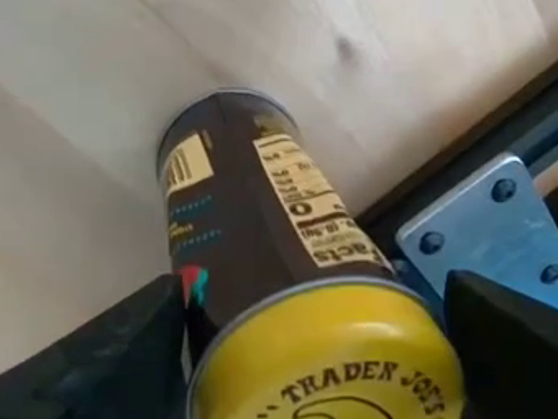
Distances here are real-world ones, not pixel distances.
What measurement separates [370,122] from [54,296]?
13.1 cm

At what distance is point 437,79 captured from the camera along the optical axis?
18.5cm

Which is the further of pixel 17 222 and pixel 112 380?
pixel 17 222

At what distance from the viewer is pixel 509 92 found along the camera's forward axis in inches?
7.67

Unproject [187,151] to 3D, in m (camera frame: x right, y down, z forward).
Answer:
(-0.025, -0.016, 0.146)

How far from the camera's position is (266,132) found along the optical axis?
144 mm

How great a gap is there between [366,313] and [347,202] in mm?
122

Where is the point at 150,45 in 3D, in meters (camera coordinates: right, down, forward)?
(-0.038, -0.048, 0.154)

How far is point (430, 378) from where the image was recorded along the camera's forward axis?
0.087m

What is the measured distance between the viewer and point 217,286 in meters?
0.096

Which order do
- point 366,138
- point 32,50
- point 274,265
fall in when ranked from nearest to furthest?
1. point 274,265
2. point 32,50
3. point 366,138

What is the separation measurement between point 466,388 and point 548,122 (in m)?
0.122

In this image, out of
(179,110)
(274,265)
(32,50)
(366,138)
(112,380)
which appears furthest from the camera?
(366,138)

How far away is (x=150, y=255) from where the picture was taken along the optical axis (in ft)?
0.637

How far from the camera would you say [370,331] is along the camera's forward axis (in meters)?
0.082

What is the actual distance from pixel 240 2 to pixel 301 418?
4.62 inches

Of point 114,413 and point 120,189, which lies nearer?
point 114,413

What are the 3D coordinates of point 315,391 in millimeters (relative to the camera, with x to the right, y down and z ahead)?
(6, 28, 83)

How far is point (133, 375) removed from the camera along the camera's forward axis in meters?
0.074

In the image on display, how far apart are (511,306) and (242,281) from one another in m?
0.044

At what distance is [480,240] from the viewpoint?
0.199 m

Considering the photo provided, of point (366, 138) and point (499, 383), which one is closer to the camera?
point (499, 383)
